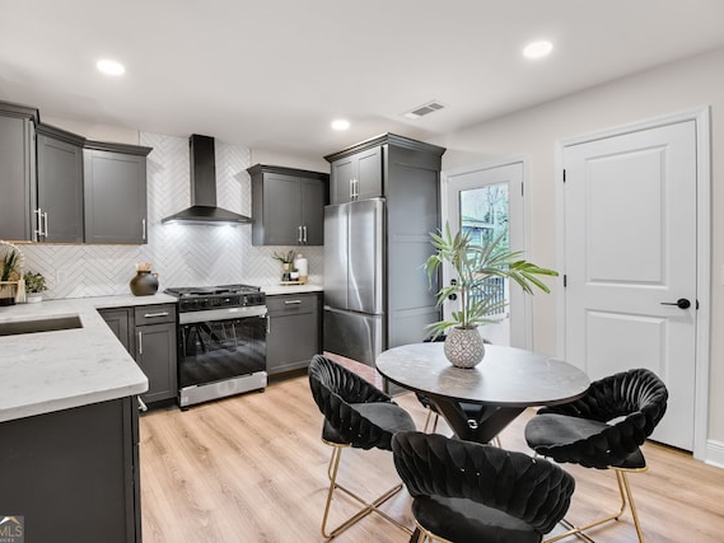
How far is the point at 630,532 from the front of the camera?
1.90 m

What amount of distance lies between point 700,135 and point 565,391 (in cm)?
206

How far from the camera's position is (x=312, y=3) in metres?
1.95

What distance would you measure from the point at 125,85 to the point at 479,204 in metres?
3.04

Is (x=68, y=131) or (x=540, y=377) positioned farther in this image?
(x=68, y=131)

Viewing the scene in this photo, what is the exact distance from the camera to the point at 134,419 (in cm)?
124

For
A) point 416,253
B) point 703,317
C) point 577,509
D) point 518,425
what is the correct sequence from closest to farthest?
point 577,509 < point 703,317 < point 518,425 < point 416,253

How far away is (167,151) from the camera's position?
3973 mm

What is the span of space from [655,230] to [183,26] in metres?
3.16

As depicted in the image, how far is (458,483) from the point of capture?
1.16m

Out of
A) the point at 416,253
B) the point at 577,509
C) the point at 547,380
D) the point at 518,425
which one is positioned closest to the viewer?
the point at 547,380

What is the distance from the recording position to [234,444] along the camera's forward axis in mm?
2770

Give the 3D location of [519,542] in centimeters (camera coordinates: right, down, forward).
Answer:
(46, 78, 116)

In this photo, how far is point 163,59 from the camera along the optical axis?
7.93 ft

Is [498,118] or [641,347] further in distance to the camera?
[498,118]

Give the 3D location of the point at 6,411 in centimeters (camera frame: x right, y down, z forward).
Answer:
(-91, 36, 98)

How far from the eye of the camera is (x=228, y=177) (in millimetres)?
4383

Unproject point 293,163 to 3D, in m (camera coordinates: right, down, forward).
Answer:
(-0.86, -1.35, 4.90)

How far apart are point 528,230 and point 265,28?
8.13 feet

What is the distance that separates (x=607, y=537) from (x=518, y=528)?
1040 millimetres

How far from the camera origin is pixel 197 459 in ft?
8.36

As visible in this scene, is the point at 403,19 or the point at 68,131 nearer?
the point at 403,19

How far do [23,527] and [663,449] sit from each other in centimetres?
342
